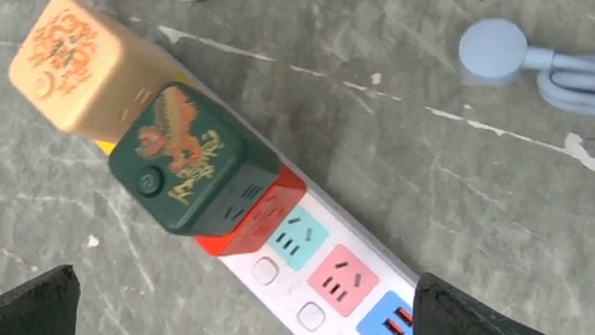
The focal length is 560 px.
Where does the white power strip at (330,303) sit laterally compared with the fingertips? 4.4 centimeters right or so.
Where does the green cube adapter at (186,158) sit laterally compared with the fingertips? 3.2 centimeters left or so.
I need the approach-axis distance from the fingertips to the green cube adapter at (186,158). Something like 10.1 centimeters.
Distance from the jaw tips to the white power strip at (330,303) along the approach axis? Roughly 10.1 centimeters ahead of the tips.
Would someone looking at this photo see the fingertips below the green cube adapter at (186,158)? Yes.
